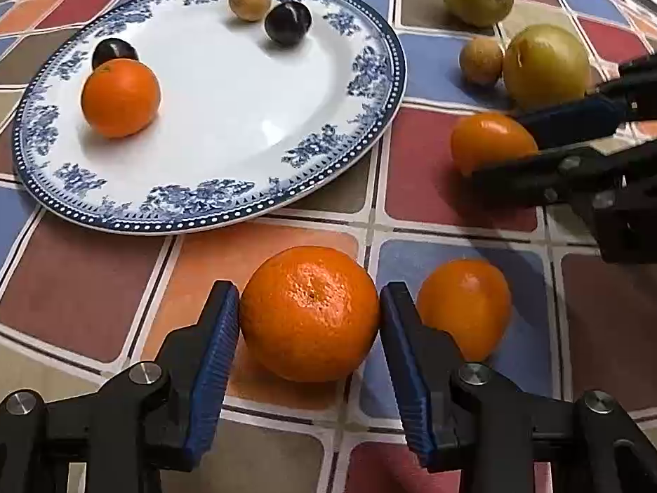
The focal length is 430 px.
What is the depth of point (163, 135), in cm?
19.9
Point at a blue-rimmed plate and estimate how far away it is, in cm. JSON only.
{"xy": [257, 123], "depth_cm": 20.3}
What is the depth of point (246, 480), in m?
0.108
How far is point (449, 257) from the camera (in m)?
0.157
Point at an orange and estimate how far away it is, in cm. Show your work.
Pixel: (307, 303)
Edge pixels: (240, 313), (378, 313)
Apparent span = 378 - 240 = 138 px
True span ≈ 3.8 cm
Depth = focal length × true span / apparent span = 430 × 3.8 / 138 = 11.8 cm
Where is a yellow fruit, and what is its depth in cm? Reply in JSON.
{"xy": [483, 56], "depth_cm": 20.7}
